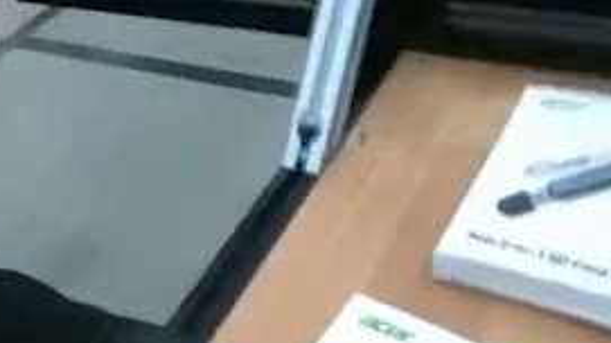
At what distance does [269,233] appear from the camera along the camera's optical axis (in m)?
0.30

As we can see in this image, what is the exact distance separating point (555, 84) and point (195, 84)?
1.60 meters

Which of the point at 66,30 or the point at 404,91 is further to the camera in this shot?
the point at 66,30

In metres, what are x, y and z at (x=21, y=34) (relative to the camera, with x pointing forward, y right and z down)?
(2.212, -0.875, -0.419)

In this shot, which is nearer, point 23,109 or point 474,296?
point 474,296

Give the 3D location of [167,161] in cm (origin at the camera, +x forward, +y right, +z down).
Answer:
(167.7, -32.1, -2.2)

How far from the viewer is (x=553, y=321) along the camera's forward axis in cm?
26.0

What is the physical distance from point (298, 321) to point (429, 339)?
1.95 inches

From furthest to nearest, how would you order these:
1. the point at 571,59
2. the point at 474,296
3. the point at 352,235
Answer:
the point at 571,59, the point at 352,235, the point at 474,296

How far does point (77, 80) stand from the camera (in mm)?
1978

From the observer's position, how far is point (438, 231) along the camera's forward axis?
0.980 feet

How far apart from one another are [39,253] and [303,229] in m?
1.30

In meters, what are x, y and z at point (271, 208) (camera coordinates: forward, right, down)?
(0.315, -0.015, 0.016)

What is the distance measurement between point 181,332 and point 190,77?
67.81 inches

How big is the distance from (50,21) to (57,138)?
0.64m

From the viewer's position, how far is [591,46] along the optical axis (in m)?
0.37

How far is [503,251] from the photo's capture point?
0.27 meters

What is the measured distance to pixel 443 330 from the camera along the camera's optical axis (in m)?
0.24

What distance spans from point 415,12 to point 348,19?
2.45 inches

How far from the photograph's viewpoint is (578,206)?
28.4 centimetres

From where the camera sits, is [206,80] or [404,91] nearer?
[404,91]

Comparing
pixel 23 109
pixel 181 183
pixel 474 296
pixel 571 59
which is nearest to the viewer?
pixel 474 296

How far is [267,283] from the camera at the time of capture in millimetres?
282
